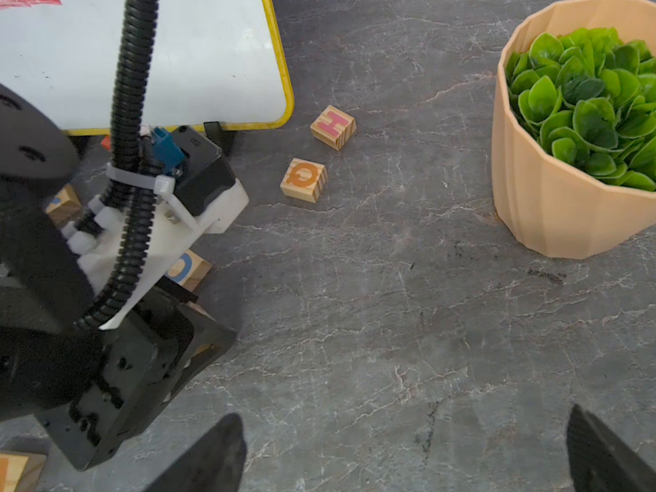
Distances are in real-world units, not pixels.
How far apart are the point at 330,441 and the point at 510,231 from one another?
0.626 ft

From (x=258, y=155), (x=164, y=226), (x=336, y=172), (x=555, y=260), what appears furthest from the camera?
(x=258, y=155)

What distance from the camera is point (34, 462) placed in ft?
0.967

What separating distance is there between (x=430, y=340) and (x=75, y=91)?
35.6 centimetres

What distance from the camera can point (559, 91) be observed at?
0.170m

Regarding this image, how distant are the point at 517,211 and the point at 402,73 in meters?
0.206

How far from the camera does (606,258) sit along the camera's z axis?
25.1 centimetres

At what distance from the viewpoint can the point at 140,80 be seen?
0.133 m

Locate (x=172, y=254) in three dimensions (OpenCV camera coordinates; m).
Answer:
(-0.066, 0.003, 0.183)

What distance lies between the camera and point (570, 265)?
0.839ft

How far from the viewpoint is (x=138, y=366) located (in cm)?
19.1

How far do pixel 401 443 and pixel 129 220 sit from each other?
0.200 meters

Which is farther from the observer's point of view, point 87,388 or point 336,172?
point 336,172

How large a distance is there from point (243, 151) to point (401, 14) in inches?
8.97

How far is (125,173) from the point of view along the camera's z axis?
147 millimetres

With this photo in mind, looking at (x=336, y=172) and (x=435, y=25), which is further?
(x=435, y=25)

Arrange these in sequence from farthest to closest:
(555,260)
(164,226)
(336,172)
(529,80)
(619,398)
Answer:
(336,172) > (555,260) > (619,398) > (529,80) > (164,226)

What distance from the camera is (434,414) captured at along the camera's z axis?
246mm

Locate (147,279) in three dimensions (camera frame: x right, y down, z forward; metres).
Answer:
(-0.073, 0.013, 0.178)

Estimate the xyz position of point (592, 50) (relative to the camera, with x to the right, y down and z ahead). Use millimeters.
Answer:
(143, -99, 174)

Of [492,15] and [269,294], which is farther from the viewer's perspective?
[492,15]

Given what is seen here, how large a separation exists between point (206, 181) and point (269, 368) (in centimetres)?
15.2

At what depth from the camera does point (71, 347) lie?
0.582ft
